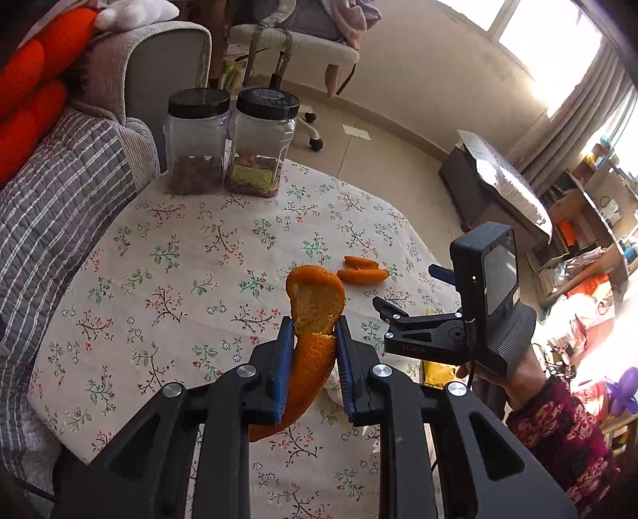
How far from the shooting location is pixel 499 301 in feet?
0.501

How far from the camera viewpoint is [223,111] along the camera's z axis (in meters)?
0.275

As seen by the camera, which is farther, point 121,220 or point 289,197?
point 289,197

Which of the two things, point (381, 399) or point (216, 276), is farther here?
point (216, 276)

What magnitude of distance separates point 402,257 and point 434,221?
2.442ft

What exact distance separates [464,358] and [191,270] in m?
0.313

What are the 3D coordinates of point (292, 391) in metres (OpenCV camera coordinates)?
(-0.010, 0.056, 0.097)

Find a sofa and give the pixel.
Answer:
[60, 179]

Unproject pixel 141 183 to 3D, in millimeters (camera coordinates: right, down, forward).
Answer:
(-285, -133, 317)

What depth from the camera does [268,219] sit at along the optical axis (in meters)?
0.363

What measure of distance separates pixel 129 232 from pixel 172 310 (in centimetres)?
14.5

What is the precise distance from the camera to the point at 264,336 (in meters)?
0.272

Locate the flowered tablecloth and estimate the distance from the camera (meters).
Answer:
(179,260), 0.288 meters

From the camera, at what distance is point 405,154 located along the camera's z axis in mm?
1340

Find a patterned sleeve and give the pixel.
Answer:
(558, 423)

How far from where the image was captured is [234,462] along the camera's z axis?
4.1 cm

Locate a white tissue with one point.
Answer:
(337, 385)

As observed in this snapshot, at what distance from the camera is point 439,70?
1.047 meters

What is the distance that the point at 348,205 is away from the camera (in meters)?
0.442

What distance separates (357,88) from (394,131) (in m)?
0.398

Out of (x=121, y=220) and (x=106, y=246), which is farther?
(x=121, y=220)
